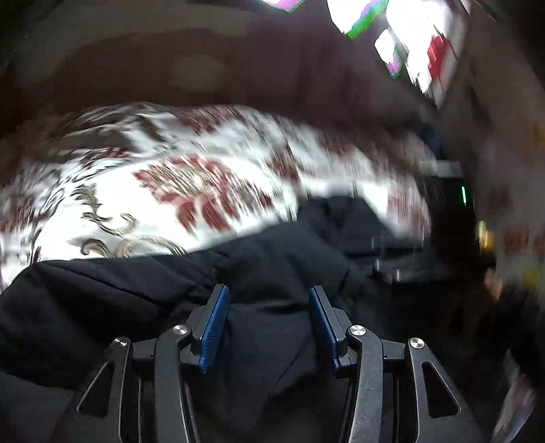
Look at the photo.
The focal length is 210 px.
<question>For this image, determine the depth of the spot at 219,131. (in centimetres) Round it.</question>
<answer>46</answer>
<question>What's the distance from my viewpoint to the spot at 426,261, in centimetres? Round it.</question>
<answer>14</answer>
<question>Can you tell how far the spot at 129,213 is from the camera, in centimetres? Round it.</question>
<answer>18</answer>
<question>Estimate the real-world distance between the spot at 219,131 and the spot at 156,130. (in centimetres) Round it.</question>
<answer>16</answer>
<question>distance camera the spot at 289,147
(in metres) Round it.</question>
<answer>0.49</answer>
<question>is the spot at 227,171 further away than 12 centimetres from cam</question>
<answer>Yes.</answer>
